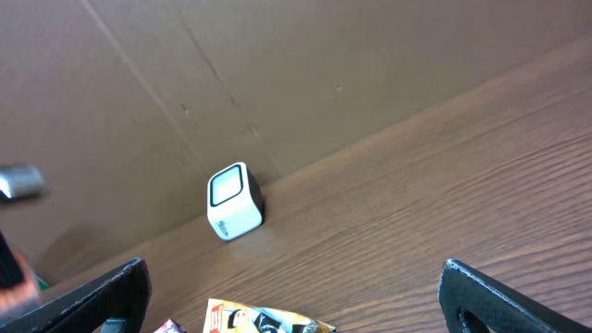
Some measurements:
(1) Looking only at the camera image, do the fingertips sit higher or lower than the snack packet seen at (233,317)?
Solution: The fingertips are higher in the camera image.
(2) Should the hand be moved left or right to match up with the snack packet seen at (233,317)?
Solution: It's left for the snack packet seen at (233,317).
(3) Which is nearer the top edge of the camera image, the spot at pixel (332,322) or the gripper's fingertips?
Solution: The gripper's fingertips are nearer the top of the camera image than the spot at pixel (332,322).
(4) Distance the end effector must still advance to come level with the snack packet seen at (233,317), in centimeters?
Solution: Something like 12.5 cm.
